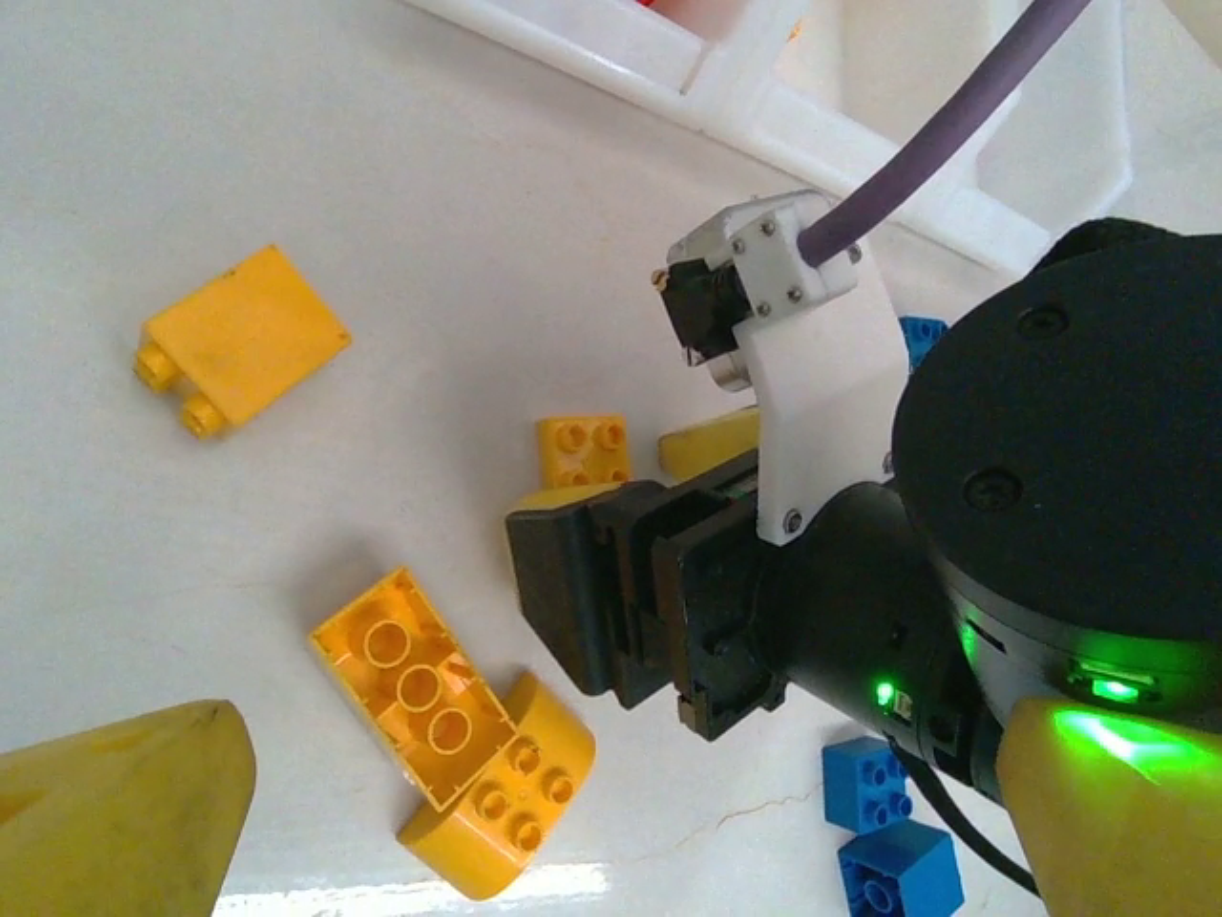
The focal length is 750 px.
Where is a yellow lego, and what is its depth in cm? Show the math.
Position in the image: (243, 339)
Opposite edges: (198, 293), (275, 398)
Apparent size = √((275 − 198)² + (398 − 293)²) = 130 px
True size ≈ 3.0 cm
Depth = focal length × true size / apparent size = 750 × 3.0 / 130 = 17.3 cm
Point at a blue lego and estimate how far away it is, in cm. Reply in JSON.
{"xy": [867, 801], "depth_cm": 31.3}
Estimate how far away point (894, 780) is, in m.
0.322
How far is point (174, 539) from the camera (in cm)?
20.0
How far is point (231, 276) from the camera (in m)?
0.185
